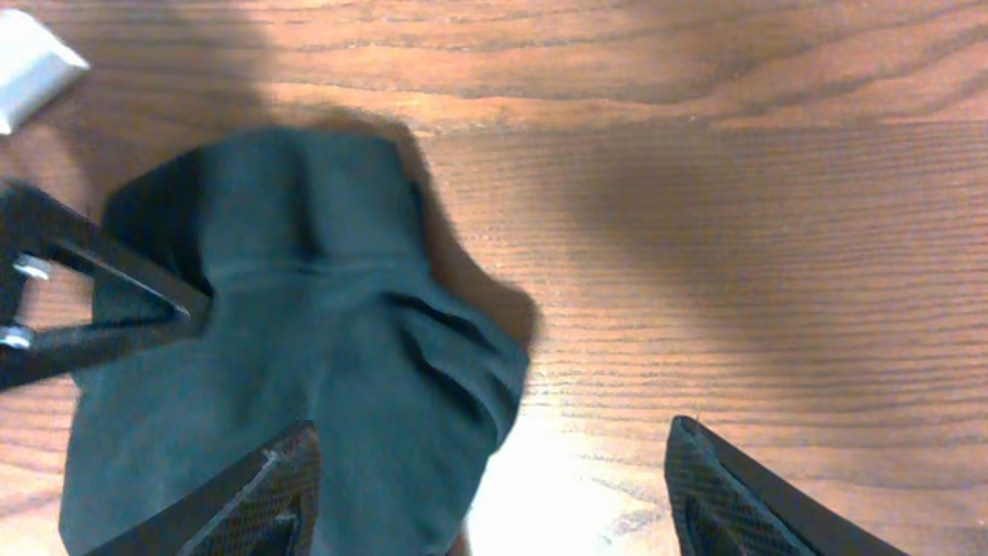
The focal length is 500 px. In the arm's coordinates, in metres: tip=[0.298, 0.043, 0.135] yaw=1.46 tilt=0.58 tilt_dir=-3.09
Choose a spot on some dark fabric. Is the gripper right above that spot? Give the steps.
Dark fabric: pixel (275, 216)
Where the gripper would land: (523, 394)
Offset right in the image ~ -0.122 m
Offset up in the image ~ 0.086 m
Image right, in the arm's axes = (cos(yaw), sin(yaw)) = (cos(1.46), sin(1.46)) = (0.111, 0.994)
Image up, in the arm's axes = (-sin(yaw), cos(yaw)) = (-0.994, 0.111)
Move = offset right * image right + offset up * image up = -0.122 * (0.111, 0.994) + 0.086 * (-0.994, 0.111) = (-0.099, -0.112) m
New position = tip + move = (0.298, 0.043) + (-0.099, -0.112) = (0.199, -0.069) m
Length of the move = sqrt((-0.099)**2 + (-0.112)**2) = 0.149 m
Lined up (within 0.02 m)? 0.149 >= 0.02, so no
